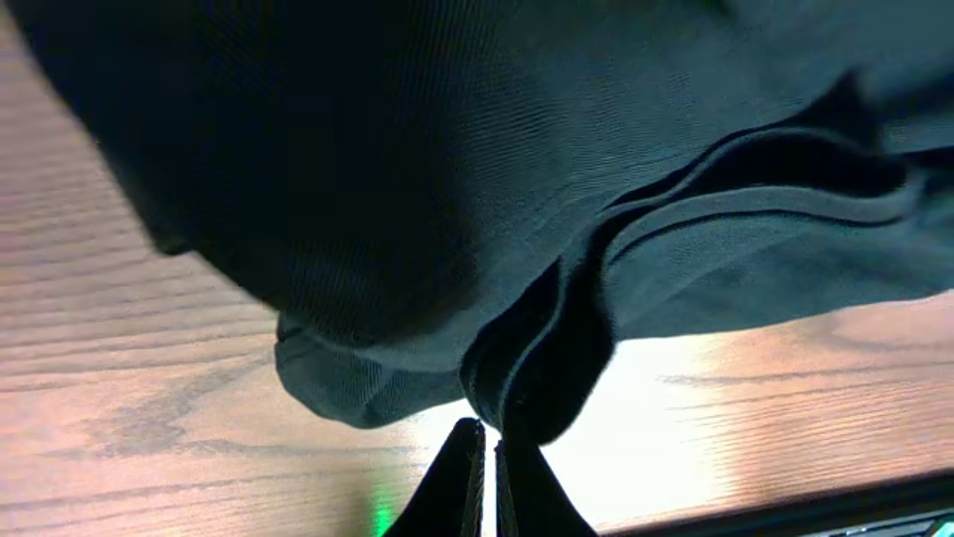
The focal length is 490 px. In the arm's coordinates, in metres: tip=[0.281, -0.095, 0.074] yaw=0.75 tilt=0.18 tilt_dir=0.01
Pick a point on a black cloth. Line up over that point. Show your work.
Black cloth: at (504, 184)
Spot straight below the gripper: (452, 275)
Error right in the picture: about 0.018 m
Error up in the picture: about 0.023 m
Picture right, in the arm's axes = (cos(yaw), sin(yaw)) = (cos(0.75), sin(0.75)) = (0.732, 0.682)
Picture up, in the arm's axes = (-sin(yaw), cos(yaw)) = (-0.682, 0.732)
Move = error right * picture right + error up * picture up = 0.018 * (0.732, 0.682) + 0.023 * (-0.682, 0.732) = (-0.003, 0.029) m
Target = tip + move = (0.281, -0.095) + (-0.003, 0.029) = (0.278, -0.066) m
Distance to move = sqrt((-0.003)^2 + 0.029^2) = 0.029 m
Lined up already (within 0.02 m)? 0.029 >= 0.02, so no
